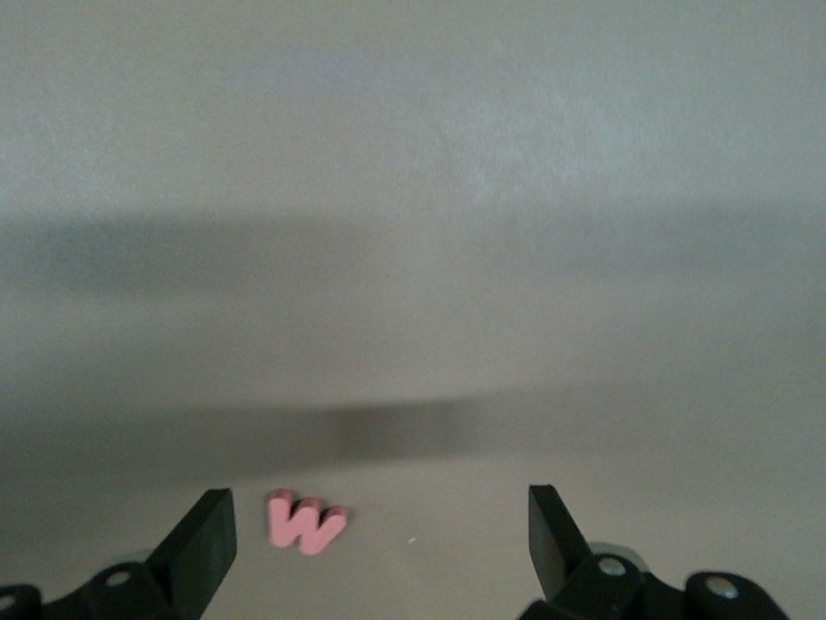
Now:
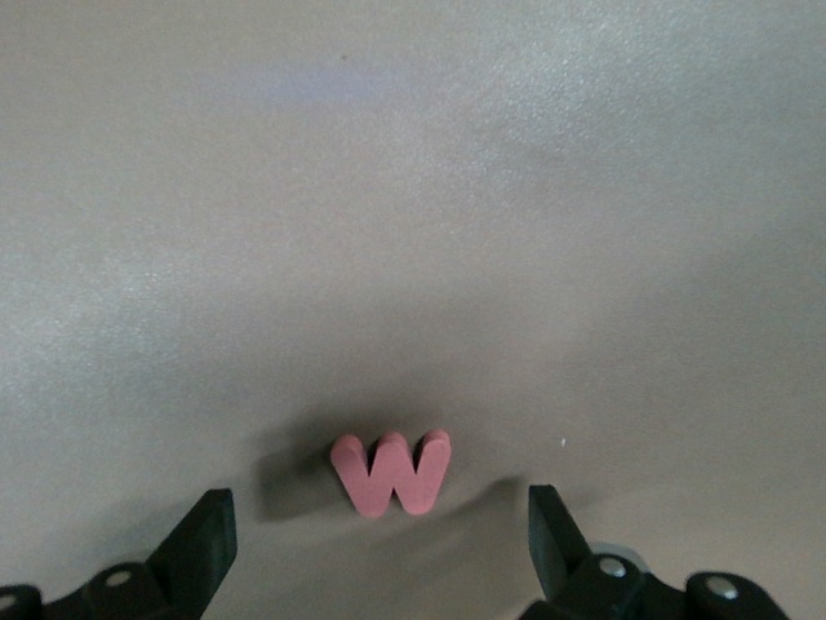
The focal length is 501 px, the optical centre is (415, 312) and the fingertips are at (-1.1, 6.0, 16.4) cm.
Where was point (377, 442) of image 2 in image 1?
[299, 501]
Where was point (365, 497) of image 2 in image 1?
[282, 534]
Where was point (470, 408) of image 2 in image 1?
[366, 501]
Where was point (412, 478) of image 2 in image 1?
[313, 532]
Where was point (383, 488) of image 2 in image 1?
[294, 532]
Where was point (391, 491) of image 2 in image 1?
[298, 535]
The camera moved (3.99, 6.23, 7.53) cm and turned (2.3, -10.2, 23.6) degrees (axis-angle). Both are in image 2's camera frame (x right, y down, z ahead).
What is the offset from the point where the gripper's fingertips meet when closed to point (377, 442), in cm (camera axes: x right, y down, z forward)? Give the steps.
Same point in image 1: (299, 501)
Lens distortion: small
Without the rotation = (299, 501) rotated by (-2.3, 10.2, -23.6) degrees = (476, 535)
Disparity in x = 476 - 377 = 99 px
Pixels from centre = 476 - 415 = 61 px
Depth = (focal length * move right - pixels from centre * move ahead) / disparity = (501 * 3.99 - 61 * 7.53) / 99 = (1998.99 - 459.33) / 99 = 1539.66 / 99 = 15.6 cm
Right of the camera = (x - centre x) * depth / focal length = (377 - 415) * 15.6 / 501 = -1.2 cm
Down from the camera = (y - centre y) * depth / focal length = (442 - 312) * 15.6 / 501 = 4.0 cm
From the fingertips = (right, down, depth) - fingertips = (-1.2, 4.0, 15.6) - (-1.1, 6.0, 16.4) = (-0.1, -2.0, -0.8) cm
Between the fingers? no
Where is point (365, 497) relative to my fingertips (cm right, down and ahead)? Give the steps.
Same point in image 1: (282, 534)
Lens distortion: small
Without the rotation = (282, 534) rotated by (-2.3, 10.2, -23.6) degrees = (473, 572)
Disparity in x = 473 - 365 = 108 px
Pixels from centre = 473 - 415 = 58 px
Depth = (focal length * move right - pixels from centre * move ahead) / disparity = (501 * 3.99 - 58 * 7.53) / 108 = (1998.99 - 436.74) / 108 = 1562.25 / 108 = 14.5 cm
Right of the camera = (x - centre x) * depth / focal length = (365 - 415) * 14.5 / 501 = -1.4 cm
Down from the camera = (y - centre y) * depth / focal length = (497 - 312) * 14.5 / 501 = 5.4 cm
From the fingertips = (right, down, depth) - fingertips = (-1.4, 5.4, 14.5) - (-1.1, 6.0, 16.4) = (-0.3, -0.6, -1.9) cm
Between the fingers? yes
